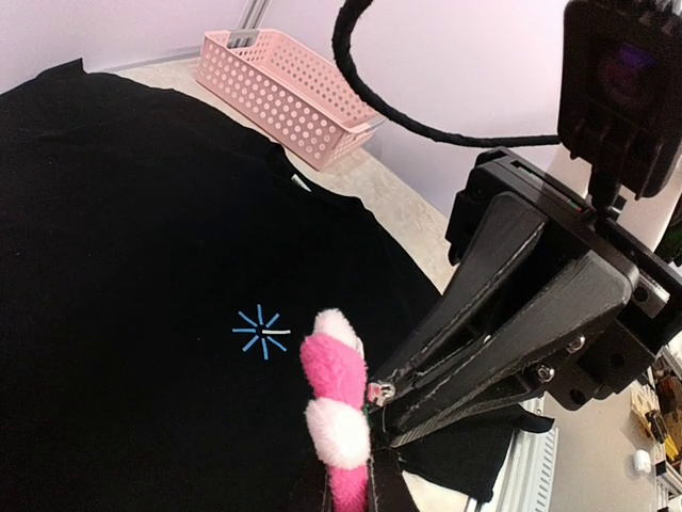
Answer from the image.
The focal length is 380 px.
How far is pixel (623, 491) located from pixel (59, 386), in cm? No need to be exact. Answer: 75
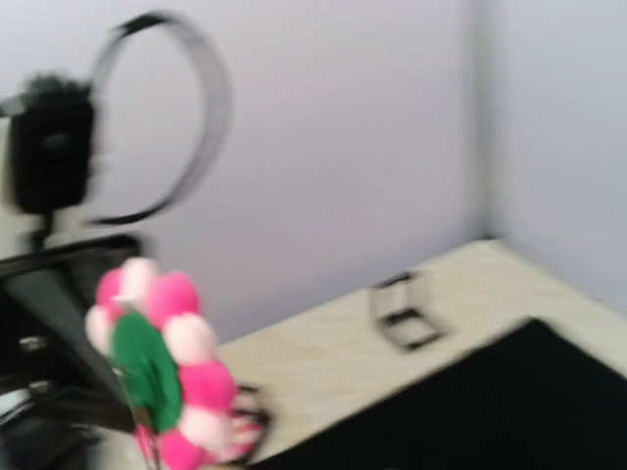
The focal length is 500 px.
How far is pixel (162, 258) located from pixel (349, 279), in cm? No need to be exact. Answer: 31
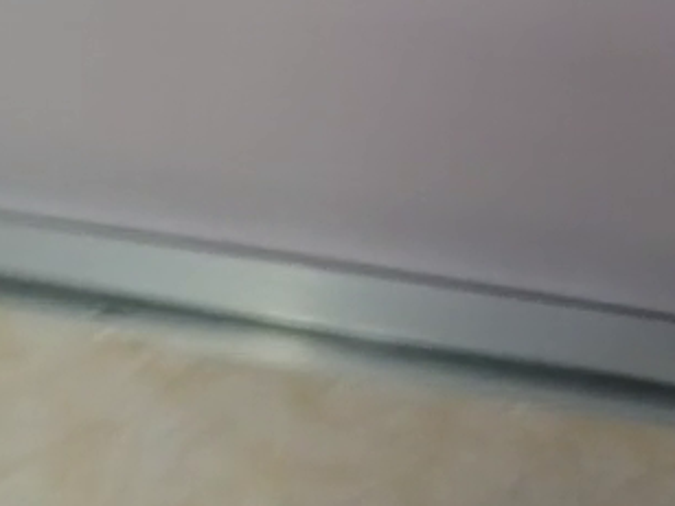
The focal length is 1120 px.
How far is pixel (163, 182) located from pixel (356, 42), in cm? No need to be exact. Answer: 9
